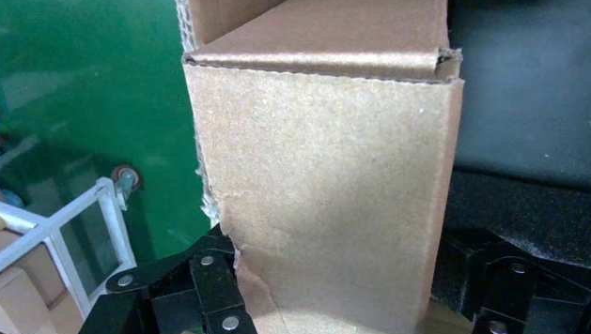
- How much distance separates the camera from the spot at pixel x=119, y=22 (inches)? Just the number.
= 45.3
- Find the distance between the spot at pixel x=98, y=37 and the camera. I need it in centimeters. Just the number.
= 121.7
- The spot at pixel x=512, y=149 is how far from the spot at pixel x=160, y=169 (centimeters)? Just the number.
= 127.5
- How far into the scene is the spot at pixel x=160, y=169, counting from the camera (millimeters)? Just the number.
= 1446
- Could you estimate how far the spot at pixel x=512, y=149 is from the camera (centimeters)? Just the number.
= 35.9
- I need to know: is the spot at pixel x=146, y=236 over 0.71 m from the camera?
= Yes
